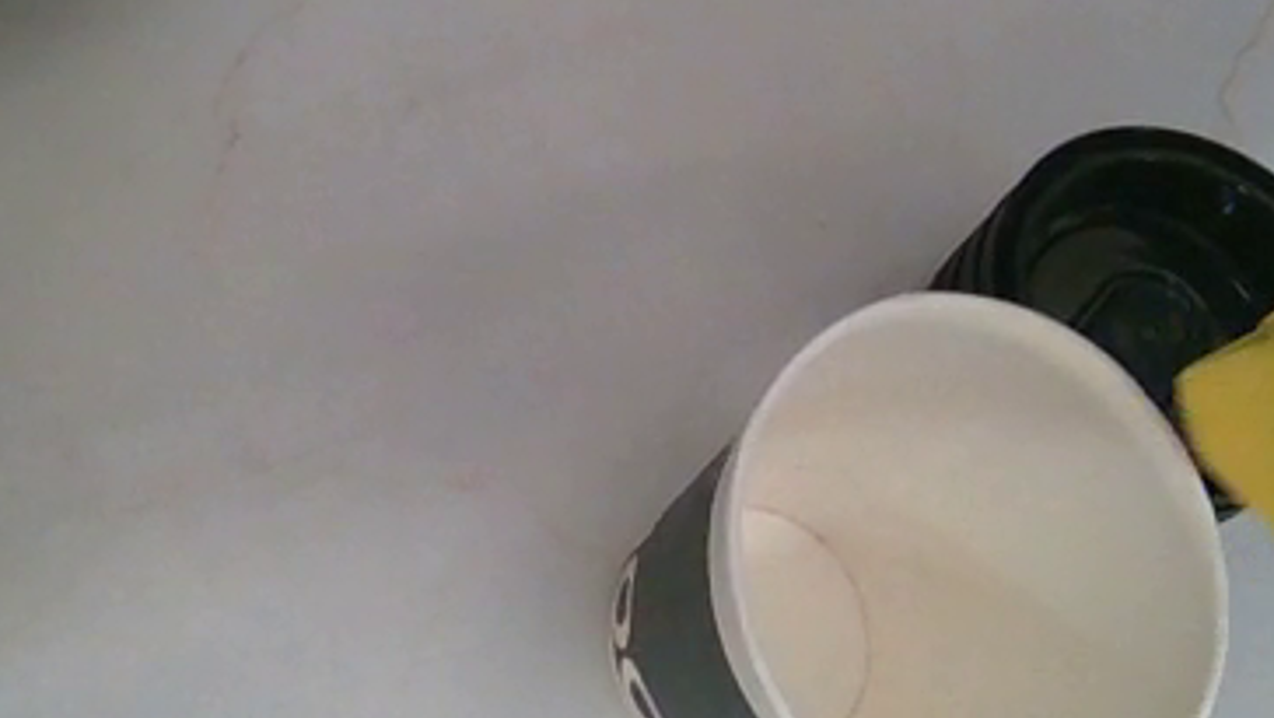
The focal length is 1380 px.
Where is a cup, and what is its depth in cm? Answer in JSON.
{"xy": [971, 600], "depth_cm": 27.3}
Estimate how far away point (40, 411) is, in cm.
28.9
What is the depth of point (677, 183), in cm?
34.8
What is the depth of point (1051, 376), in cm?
23.6
